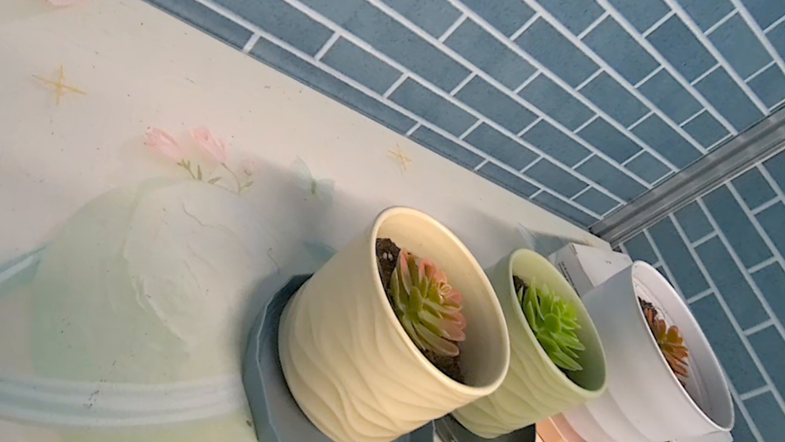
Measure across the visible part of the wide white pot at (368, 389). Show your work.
True size ≈ 13.2 cm
Edge pixels: (284, 375), (486, 278)
Size in pixels = √((486 − 284)² + (375 − 278)²) = 224 px
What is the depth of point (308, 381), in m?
0.300
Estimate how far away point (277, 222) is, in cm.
40.3
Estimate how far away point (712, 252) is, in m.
0.773
